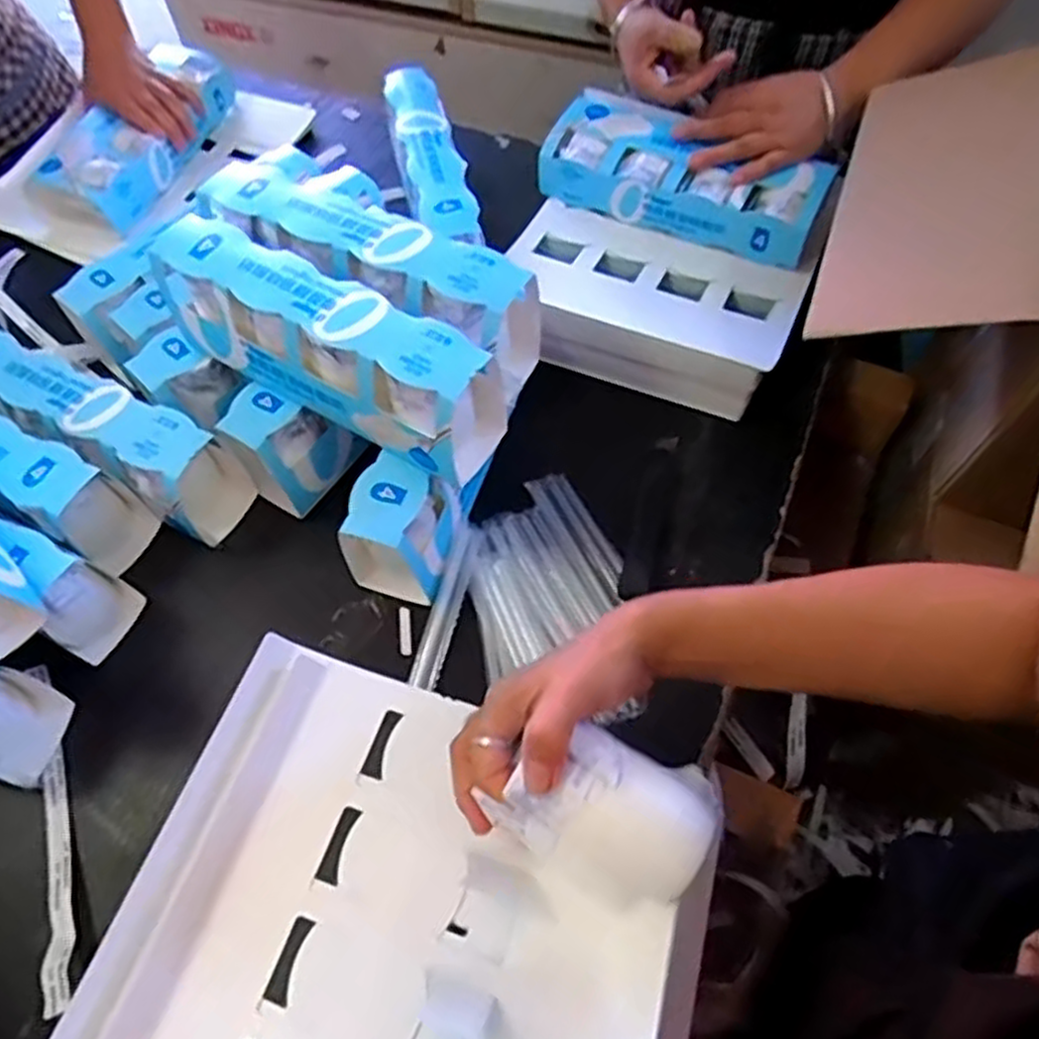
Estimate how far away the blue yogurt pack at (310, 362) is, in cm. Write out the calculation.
Endpoints: (151, 247), (505, 433)
Physical span ≈ 29.3 cm
Span in pixels = √((505 − 151)² + (433 − 247)²) = 400 px
Focal length ≈ 760 px
Distance from the camera = focal length × physical span / span in pixels = 760 × 29.3 / 400 = 55.7 cm
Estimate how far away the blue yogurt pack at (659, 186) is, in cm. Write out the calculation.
Endpoints: (547, 135), (814, 222)
Physical span ≈ 28.0 cm
Span in pixels = √((814 − 547)² + (222 − 135)²) = 281 px
Distance from the camera = focal length × physical span / span in pixels = 760 × 28.0 / 281 = 75.7 cm
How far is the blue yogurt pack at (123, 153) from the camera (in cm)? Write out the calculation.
Endpoints: (207, 54), (85, 204)
Physical span ≈ 22.4 cm
Span in pixels = √((207 − 85)² + (204 − 54)²) = 193 px
Distance from the camera = focal length × physical span / span in pixels = 760 × 22.4 / 193 = 88.2 cm
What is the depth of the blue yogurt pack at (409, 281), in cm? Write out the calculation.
Endpoints: (226, 165), (534, 370)
Physical span ≈ 28.5 cm
Span in pixels = √((534 − 226)² + (370 − 165)²) = 370 px
Distance from the camera = focal length × physical span / span in pixels = 760 × 28.5 / 370 = 58.5 cm
